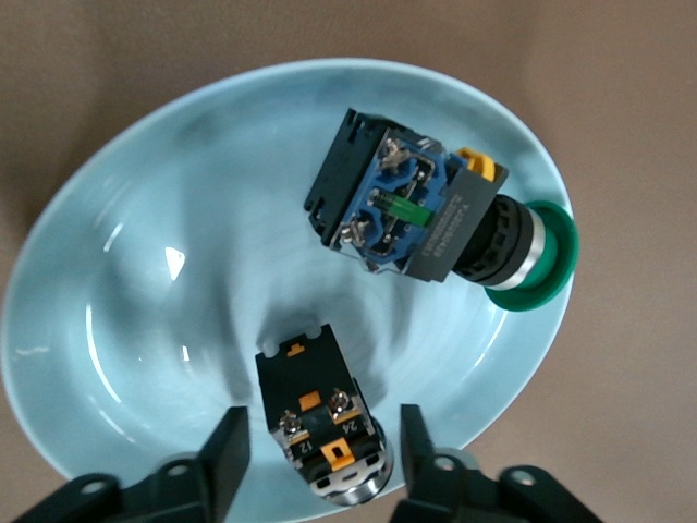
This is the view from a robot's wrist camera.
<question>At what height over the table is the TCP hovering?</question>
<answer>0.6 inches</answer>
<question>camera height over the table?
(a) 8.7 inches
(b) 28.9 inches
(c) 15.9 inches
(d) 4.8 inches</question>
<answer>(d) 4.8 inches</answer>
